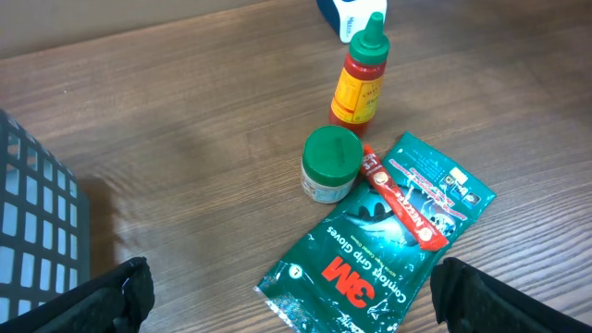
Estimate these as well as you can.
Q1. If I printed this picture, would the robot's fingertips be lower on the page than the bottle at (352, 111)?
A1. Yes.

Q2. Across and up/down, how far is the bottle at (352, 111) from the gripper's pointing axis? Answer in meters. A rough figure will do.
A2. The gripper should go 0.07m right and 0.03m down.

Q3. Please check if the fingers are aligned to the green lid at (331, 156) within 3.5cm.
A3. No.

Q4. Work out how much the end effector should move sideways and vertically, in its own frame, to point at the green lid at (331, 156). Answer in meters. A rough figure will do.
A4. The gripper should go 0.04m right and 0.06m down.

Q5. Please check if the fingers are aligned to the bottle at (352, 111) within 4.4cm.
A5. No.

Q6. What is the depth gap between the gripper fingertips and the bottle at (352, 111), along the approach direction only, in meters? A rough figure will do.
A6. Approx. 0.29m.

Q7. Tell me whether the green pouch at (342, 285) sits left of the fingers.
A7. No.

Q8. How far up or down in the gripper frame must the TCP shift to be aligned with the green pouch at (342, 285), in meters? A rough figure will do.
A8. Go 0.19m down.

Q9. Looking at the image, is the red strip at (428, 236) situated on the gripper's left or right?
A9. From what I can see, right.

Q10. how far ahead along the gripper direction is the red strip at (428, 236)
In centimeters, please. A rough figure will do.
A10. 21cm.

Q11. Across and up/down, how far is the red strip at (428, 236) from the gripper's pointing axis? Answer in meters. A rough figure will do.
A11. You'd move 0.15m right and 0.15m down.

